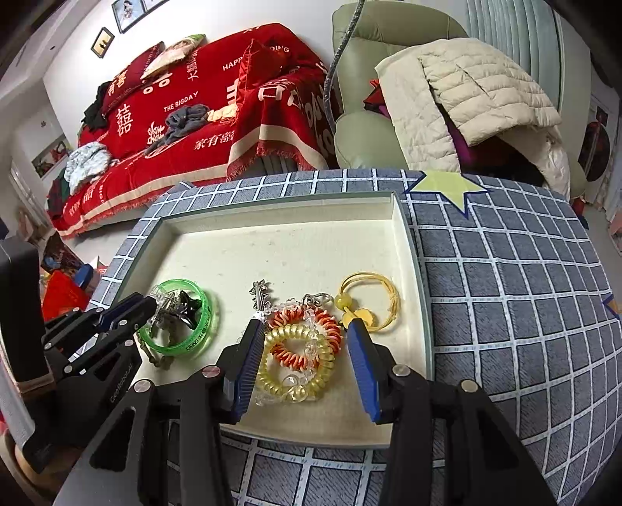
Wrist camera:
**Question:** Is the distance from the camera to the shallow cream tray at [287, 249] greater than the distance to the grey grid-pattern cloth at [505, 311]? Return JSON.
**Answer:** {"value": true}

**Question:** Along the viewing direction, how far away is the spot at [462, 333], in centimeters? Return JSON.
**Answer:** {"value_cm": 15.2}

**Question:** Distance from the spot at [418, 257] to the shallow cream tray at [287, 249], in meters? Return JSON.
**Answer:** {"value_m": 0.128}

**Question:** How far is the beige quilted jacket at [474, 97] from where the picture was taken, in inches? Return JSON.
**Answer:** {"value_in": 11.7}

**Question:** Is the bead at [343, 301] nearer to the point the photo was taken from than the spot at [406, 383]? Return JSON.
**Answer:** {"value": false}

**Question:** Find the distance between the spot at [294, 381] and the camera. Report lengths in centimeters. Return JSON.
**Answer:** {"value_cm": 15.4}

